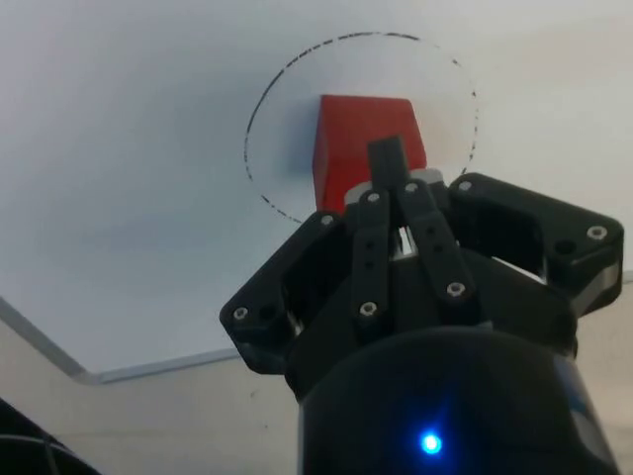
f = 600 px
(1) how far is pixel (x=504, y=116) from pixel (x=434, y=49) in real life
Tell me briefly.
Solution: Close to 63 mm.
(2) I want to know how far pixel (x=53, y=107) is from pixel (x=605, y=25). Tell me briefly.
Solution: Roughly 275 mm.
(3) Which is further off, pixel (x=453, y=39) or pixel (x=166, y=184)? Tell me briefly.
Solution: Probably pixel (x=166, y=184).
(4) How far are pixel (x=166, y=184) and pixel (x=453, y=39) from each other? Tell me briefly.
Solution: roughly 176 mm
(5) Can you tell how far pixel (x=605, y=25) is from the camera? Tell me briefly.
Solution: 294 mm or so.
